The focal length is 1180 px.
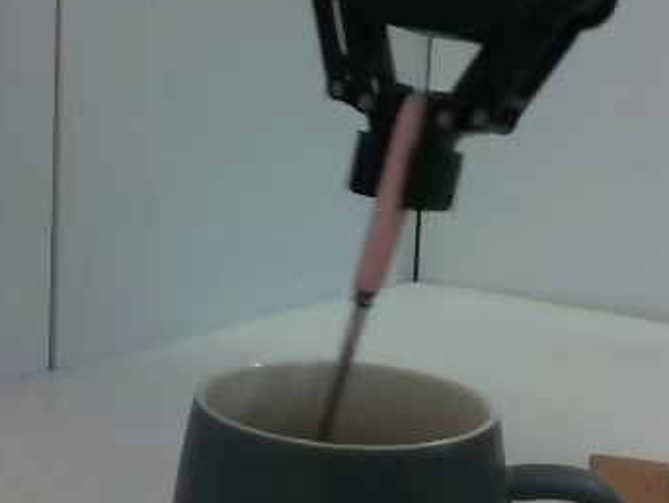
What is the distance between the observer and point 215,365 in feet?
2.416

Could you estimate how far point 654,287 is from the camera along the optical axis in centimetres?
96.3

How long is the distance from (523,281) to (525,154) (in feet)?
0.352

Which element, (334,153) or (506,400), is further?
(334,153)

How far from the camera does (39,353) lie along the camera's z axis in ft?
2.236

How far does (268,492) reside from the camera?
271 mm

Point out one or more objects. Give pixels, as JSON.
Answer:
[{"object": "spoon", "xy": [379, 227]}]

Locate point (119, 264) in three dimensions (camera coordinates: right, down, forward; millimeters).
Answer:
(-133, 8, 729)

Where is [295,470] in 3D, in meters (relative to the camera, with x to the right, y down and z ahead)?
(-0.009, 0.049, 0.269)

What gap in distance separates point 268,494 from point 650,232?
0.739 m

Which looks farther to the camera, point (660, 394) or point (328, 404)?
point (660, 394)

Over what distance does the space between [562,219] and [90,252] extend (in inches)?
17.53

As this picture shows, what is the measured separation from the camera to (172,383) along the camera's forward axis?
2.259 feet

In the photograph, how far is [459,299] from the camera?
3.268ft

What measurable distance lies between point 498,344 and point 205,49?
0.285 meters

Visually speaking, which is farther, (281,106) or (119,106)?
(281,106)

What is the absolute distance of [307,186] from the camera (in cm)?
89.6

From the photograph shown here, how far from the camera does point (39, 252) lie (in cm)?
66.8
